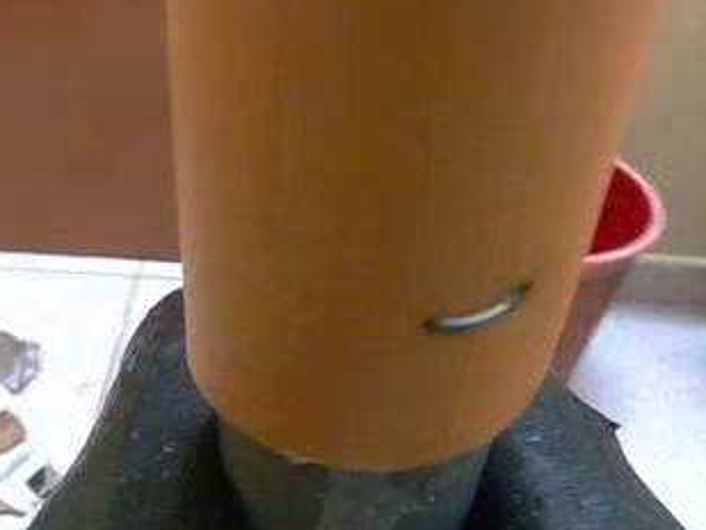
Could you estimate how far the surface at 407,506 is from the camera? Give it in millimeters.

64

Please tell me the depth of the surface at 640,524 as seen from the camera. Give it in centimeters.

6.4

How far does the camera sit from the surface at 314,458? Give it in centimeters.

6.0

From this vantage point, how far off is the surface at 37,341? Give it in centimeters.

117.9

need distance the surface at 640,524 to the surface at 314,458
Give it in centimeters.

2.2

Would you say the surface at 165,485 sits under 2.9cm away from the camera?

no

